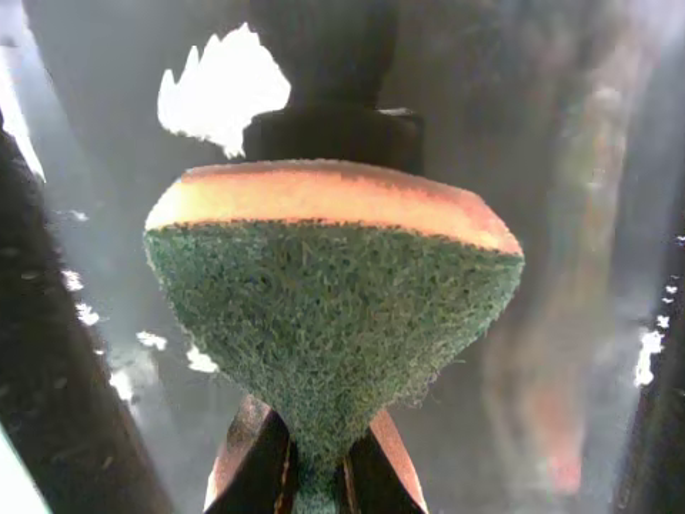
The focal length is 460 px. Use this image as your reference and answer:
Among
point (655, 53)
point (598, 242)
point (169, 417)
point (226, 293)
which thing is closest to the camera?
point (226, 293)

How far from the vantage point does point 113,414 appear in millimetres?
149

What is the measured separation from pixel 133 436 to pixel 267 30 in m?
0.14

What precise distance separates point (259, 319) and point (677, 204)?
11.8cm

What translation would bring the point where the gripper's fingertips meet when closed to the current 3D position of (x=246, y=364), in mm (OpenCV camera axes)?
(-11, -16, -16)

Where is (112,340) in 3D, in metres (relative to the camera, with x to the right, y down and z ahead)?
(-0.072, 0.026, 0.141)

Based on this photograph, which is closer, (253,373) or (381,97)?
(253,373)

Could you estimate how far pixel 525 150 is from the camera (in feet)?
0.40

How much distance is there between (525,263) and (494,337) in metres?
0.03

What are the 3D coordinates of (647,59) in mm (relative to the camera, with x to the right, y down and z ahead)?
(71, -47, 112)

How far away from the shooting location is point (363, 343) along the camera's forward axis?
7.6 cm

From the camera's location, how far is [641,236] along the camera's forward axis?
132 mm

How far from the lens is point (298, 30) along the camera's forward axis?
107 millimetres

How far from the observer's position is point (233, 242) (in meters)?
0.07

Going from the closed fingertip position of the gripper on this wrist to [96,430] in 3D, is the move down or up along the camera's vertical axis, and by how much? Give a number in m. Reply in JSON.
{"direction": "down", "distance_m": 0.020}

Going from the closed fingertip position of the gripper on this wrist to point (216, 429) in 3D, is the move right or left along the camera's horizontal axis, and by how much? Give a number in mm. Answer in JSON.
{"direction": "left", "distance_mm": 38}

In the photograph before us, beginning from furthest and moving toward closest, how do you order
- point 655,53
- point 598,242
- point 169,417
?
point 169,417
point 598,242
point 655,53

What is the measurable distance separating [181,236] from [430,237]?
38 mm

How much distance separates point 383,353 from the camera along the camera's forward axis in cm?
7.8

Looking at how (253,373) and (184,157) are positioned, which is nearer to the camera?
(253,373)

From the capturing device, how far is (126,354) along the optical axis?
14.3 cm

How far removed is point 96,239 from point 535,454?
163 millimetres

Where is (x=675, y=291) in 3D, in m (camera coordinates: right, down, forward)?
(0.094, 0.010, 0.136)

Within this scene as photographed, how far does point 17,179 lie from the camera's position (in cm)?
11.4

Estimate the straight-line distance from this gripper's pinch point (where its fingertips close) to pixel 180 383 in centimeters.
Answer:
7.3

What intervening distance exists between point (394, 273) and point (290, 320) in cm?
1.8

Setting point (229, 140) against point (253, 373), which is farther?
point (229, 140)
